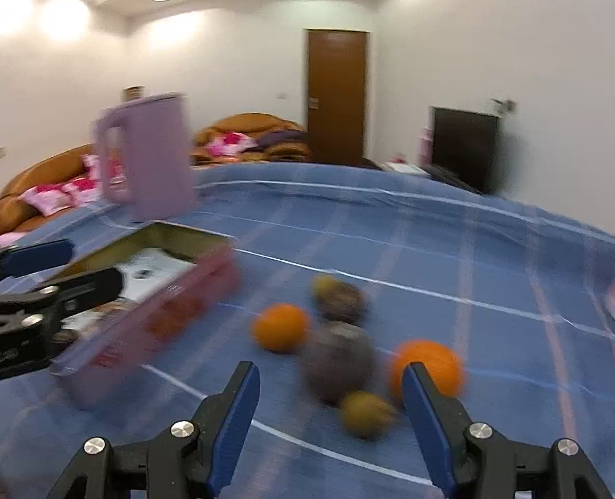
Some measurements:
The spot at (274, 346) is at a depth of 0.211 metres.
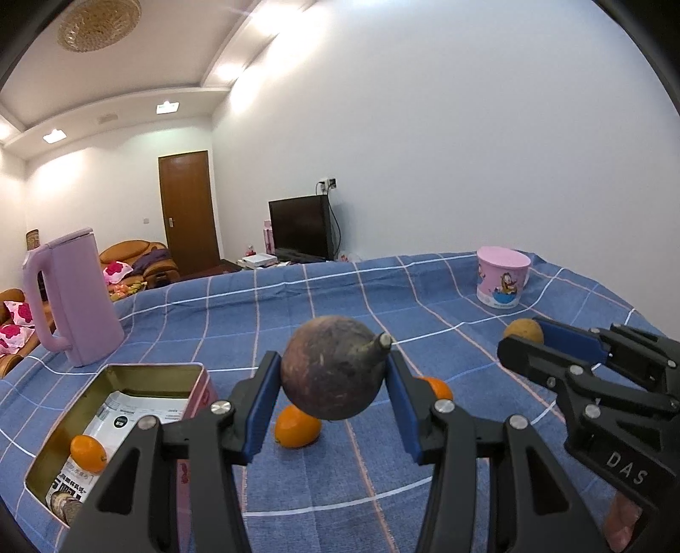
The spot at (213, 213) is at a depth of 3.923 metres.
